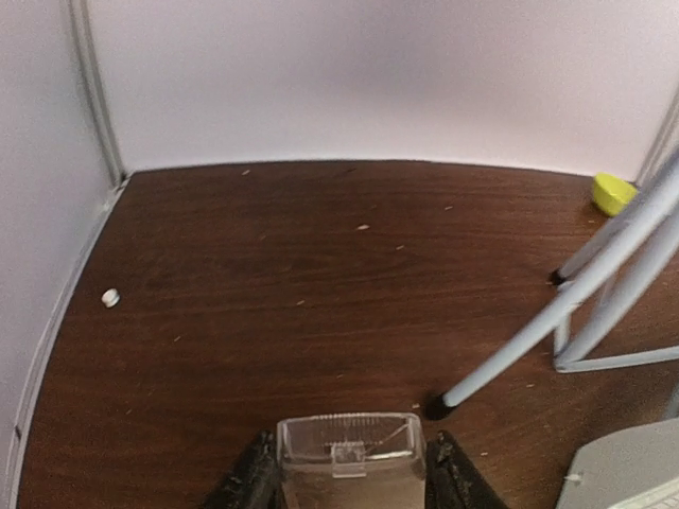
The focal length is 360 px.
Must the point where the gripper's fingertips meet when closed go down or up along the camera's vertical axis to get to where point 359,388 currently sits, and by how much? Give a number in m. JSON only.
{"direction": "down", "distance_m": 0.054}

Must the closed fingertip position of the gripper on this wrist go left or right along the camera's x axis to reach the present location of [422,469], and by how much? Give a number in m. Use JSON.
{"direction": "right", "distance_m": 0.019}

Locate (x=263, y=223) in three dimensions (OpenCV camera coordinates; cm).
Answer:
(-10.8, -5.4, 44.3)

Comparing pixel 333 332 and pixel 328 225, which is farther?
pixel 328 225

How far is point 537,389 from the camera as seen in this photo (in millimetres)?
303

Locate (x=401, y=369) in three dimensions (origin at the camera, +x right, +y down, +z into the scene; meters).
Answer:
(0.048, 0.095, 0.315)

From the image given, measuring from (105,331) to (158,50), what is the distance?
40.4cm

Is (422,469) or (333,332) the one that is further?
(333,332)

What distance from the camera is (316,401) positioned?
0.941 ft

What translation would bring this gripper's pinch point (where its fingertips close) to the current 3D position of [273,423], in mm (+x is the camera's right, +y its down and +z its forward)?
(-63, 76, 175)

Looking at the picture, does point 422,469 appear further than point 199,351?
No

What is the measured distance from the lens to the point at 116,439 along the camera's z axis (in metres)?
0.236

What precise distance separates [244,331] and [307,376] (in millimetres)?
77

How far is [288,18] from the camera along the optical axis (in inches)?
16.65

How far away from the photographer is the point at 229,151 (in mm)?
556

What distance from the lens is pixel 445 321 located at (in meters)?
0.356

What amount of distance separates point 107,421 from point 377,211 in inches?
15.75

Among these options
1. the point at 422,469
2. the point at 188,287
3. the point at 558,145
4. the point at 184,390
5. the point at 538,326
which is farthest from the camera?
the point at 558,145

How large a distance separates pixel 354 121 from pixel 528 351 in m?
0.431

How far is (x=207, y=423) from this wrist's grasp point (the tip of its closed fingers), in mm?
221

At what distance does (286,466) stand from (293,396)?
8.44 inches

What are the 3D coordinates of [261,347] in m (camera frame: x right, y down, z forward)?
(-0.081, 0.076, 0.320)

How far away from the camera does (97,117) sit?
442 millimetres

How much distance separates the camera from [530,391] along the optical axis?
0.302 meters

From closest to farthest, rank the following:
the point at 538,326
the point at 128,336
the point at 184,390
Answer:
the point at 538,326 → the point at 184,390 → the point at 128,336

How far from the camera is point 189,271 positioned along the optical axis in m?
0.376

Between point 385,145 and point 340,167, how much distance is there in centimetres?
9.9
